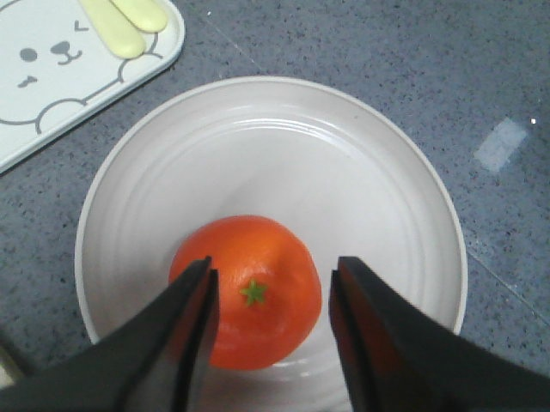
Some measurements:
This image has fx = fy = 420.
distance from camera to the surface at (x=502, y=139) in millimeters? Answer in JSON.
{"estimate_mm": 293}
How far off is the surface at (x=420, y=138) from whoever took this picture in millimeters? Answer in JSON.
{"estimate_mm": 283}
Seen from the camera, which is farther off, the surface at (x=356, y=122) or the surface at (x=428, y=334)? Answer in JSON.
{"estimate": "surface at (x=356, y=122)"}
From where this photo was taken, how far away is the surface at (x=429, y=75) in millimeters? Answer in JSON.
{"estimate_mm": 303}
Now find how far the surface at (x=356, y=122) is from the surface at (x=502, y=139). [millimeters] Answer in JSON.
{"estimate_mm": 114}
